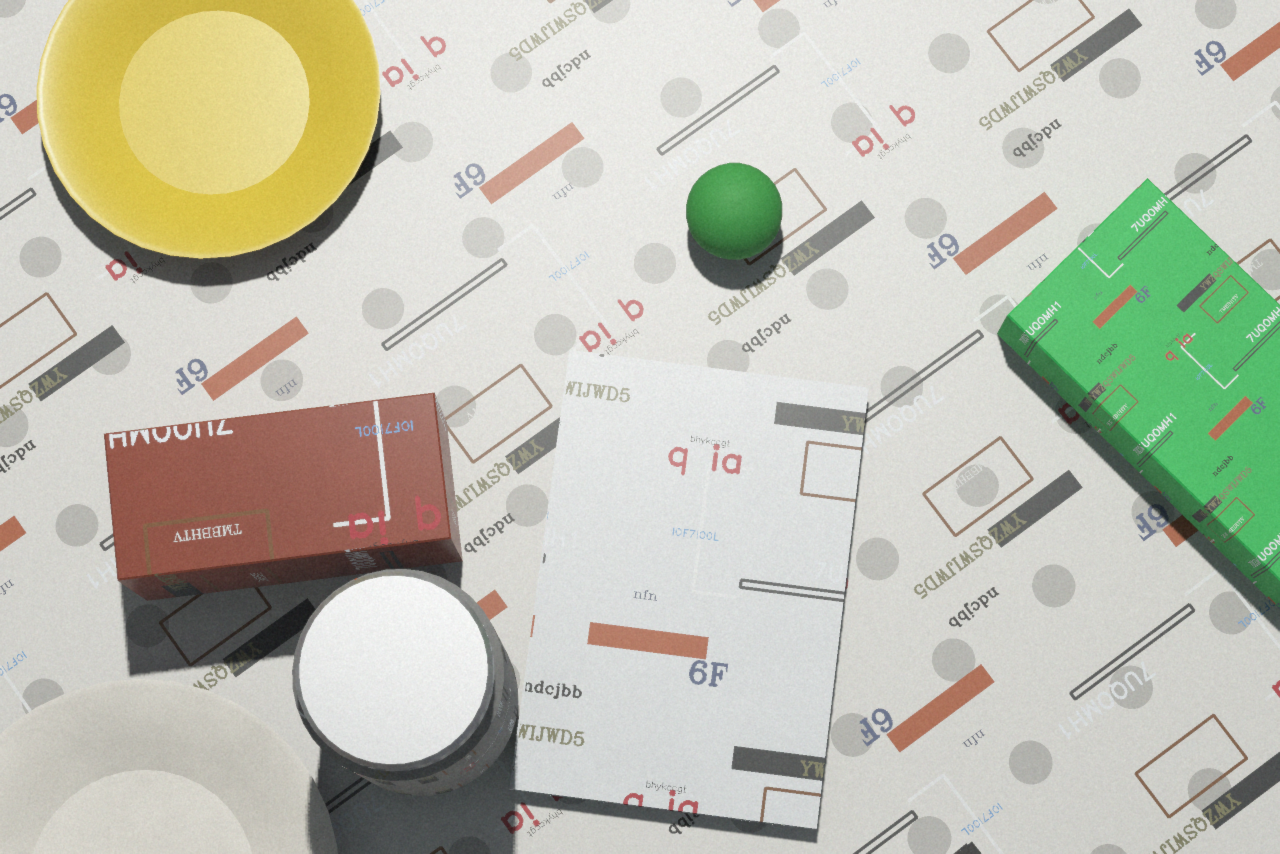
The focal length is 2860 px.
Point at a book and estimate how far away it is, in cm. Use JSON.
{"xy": [690, 590], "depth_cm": 124.2}
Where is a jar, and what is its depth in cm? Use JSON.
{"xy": [405, 682], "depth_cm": 110.7}
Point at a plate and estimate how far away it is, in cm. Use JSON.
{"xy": [207, 116], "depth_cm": 129.0}
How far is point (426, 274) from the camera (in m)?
1.280
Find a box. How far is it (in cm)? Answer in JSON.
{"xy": [282, 497], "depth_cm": 119.0}
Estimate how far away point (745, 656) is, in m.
1.237
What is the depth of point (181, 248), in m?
1.261
